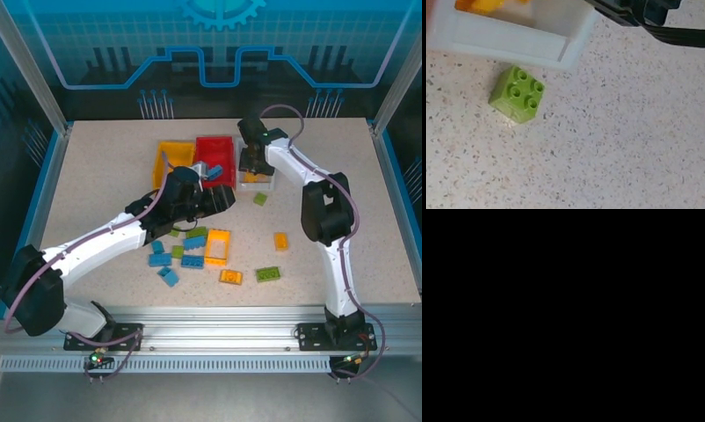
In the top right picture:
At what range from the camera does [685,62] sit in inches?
20.62

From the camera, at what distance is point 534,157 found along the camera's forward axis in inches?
12.94

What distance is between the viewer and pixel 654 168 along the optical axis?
16.74 inches

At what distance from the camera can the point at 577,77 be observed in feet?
1.267

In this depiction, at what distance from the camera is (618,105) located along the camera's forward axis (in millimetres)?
415

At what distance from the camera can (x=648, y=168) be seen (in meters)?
0.417

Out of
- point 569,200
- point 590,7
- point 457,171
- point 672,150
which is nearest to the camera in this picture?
point 457,171

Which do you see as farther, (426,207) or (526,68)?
(526,68)

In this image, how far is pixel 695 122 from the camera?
502 millimetres

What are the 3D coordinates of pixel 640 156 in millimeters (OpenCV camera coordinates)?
(79, 54, 415)

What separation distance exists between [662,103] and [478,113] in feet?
0.777

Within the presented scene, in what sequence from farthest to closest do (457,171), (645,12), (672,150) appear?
(672,150) → (457,171) → (645,12)

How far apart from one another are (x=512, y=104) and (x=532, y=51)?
0.043 meters

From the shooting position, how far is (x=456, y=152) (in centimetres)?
28.8

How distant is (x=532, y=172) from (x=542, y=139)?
3.1 centimetres

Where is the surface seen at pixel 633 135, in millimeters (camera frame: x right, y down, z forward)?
(71, 33, 417)

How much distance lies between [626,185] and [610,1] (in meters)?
0.210

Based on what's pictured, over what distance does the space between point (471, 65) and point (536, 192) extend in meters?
0.110

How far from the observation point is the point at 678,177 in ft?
1.472

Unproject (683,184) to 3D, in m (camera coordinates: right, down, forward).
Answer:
(0.137, 0.093, 0.451)

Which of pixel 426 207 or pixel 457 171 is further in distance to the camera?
pixel 457 171

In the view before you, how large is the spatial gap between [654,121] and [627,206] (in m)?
0.111

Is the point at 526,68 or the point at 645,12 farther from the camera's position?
the point at 526,68
